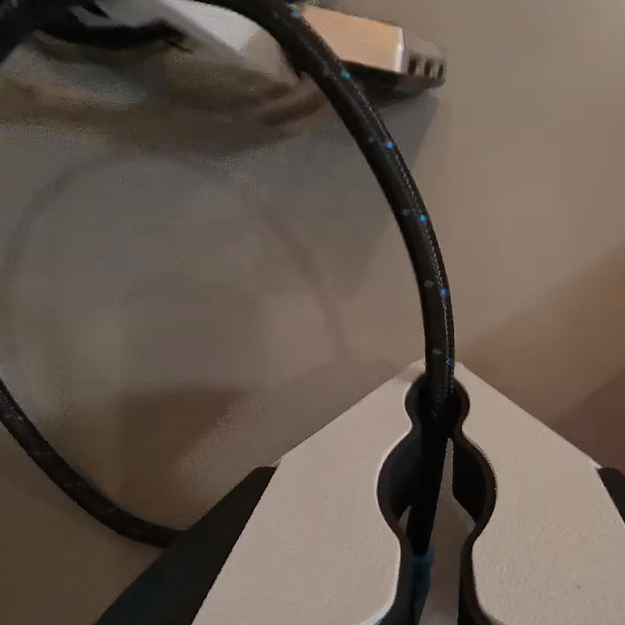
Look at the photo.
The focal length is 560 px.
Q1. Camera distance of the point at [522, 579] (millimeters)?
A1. 66

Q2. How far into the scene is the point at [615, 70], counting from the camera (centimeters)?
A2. 27.8

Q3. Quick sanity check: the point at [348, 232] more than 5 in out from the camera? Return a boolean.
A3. true

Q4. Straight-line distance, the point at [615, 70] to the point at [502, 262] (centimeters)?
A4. 13.3

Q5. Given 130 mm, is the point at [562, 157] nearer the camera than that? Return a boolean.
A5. false

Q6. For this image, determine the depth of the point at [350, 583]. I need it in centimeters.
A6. 7.1

